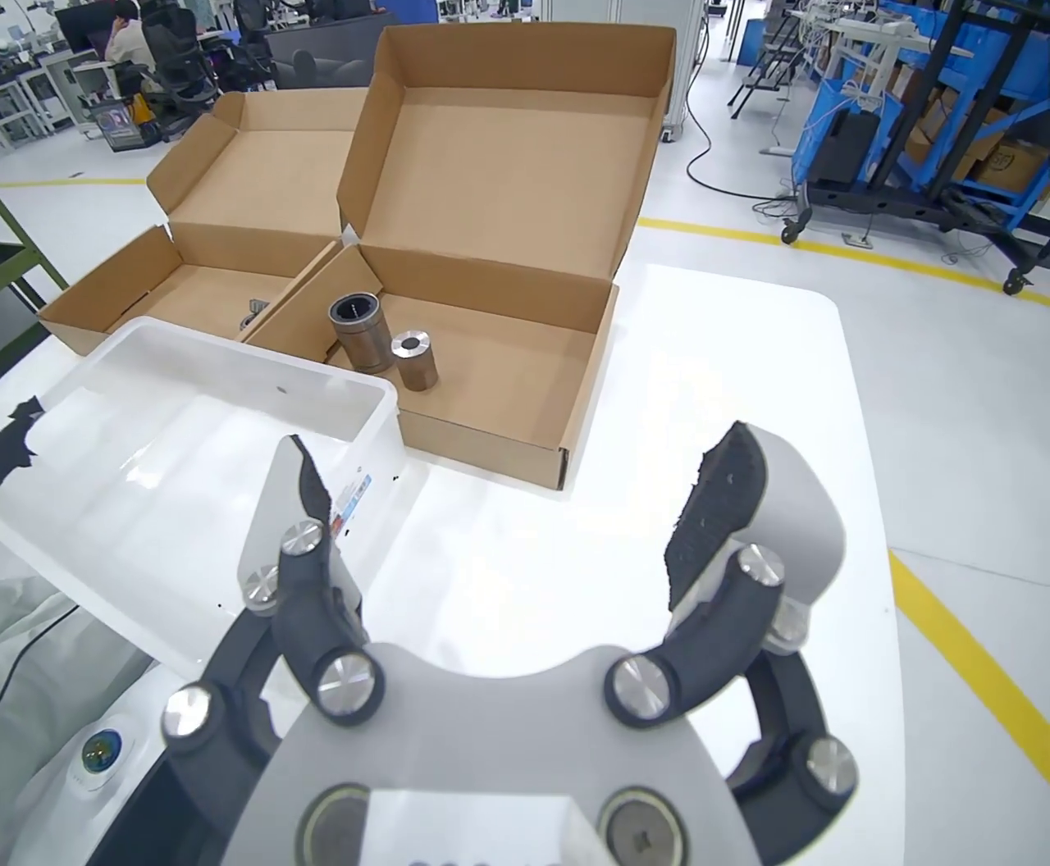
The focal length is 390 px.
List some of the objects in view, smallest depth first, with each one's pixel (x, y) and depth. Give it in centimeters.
1. white plastic bin: [137, 499]; 35.0 cm
2. metal cylinder: [413, 353]; 37.1 cm
3. metal cylinder: [358, 320]; 37.2 cm
4. open cardboard box: [493, 184]; 42.7 cm
5. open cardboard box: [245, 193]; 53.8 cm
6. blue plastic bin: [830, 97]; 165.3 cm
7. black office chair: [182, 75]; 267.8 cm
8. black office chair: [252, 58]; 290.8 cm
9. blue plastic bin: [751, 43]; 312.2 cm

